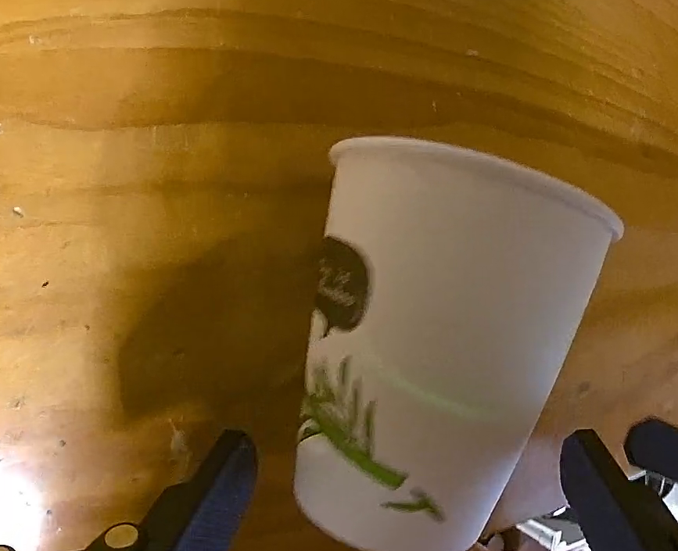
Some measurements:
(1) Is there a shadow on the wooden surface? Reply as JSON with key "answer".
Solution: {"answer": "yes"}
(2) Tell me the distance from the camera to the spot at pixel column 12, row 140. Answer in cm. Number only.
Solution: 11.1
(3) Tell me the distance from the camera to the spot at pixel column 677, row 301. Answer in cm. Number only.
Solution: 21.4
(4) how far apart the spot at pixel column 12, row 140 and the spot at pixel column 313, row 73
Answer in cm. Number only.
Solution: 9.4
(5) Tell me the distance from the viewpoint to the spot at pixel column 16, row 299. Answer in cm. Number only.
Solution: 11.5
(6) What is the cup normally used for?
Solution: It is used for holding drinks.
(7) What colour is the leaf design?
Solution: Green
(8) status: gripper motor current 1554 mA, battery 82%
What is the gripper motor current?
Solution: 1554 mA
